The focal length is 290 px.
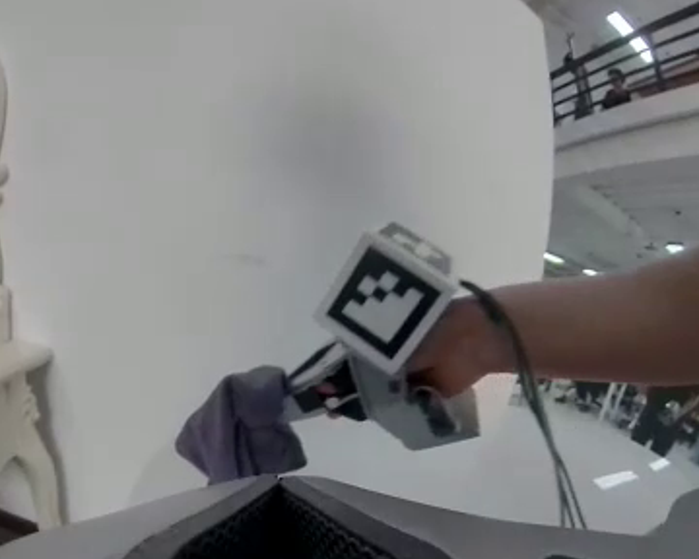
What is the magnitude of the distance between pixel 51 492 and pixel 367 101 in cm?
123.5

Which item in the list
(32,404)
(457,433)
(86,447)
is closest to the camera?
(457,433)

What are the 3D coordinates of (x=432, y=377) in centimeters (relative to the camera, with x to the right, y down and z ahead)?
(6.7, 7.5, 22.7)

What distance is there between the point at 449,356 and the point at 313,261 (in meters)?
0.426

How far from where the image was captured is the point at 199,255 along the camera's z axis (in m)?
0.540

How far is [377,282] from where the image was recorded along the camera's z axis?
7.41 inches

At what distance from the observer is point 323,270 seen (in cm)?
62.1

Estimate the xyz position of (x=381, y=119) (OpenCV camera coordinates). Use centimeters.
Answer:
(8.1, -35.6, 64.8)

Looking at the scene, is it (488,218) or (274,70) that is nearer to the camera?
(274,70)

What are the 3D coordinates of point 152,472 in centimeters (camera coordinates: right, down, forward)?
(-46.5, 47.0, 50.7)

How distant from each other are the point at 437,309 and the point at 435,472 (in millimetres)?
566

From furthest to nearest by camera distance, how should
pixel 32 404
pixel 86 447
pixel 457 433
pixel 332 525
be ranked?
pixel 86 447, pixel 32 404, pixel 457 433, pixel 332 525

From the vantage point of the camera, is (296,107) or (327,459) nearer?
(327,459)

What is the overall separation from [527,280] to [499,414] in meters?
0.361

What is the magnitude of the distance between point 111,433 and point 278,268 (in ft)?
1.857

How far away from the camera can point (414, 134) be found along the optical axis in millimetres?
674

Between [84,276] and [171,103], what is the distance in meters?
0.413

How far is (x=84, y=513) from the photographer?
0.432 meters

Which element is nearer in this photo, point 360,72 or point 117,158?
point 117,158

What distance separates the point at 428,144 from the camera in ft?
2.250

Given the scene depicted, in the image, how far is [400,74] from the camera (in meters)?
0.661

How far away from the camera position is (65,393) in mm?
437

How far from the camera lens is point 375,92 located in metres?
0.642
